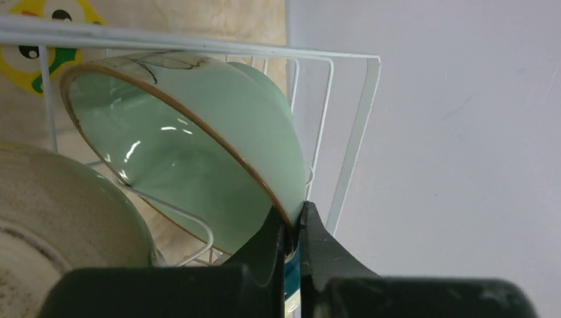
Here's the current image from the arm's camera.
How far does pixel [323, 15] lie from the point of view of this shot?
Somewhere near 33.5 cm.
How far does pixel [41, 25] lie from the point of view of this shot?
Somewhere near 14.4 cm.
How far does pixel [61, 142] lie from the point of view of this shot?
Somewhere near 18.5 cm.
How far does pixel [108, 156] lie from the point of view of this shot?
Somewhere near 16.8 cm.
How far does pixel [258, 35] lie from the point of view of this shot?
Somewhere near 29.6 cm.
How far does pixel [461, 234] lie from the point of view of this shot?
Somewhere near 37.7 cm.
